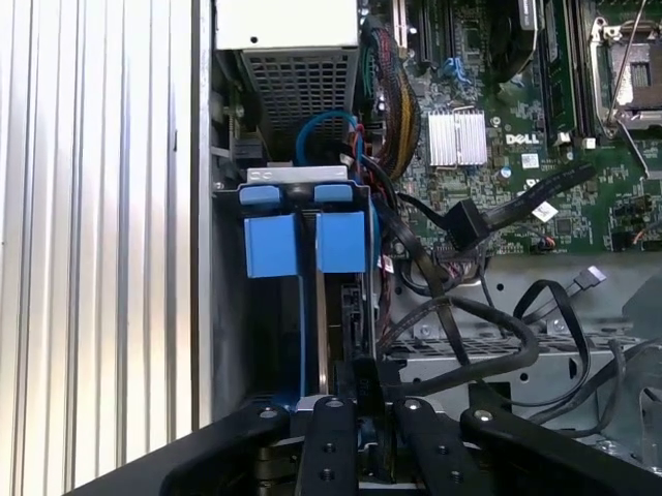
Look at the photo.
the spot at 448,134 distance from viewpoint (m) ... 0.314
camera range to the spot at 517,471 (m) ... 0.093
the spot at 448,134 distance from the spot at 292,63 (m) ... 0.167
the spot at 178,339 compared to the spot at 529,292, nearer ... spot at 529,292
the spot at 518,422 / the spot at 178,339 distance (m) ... 0.285
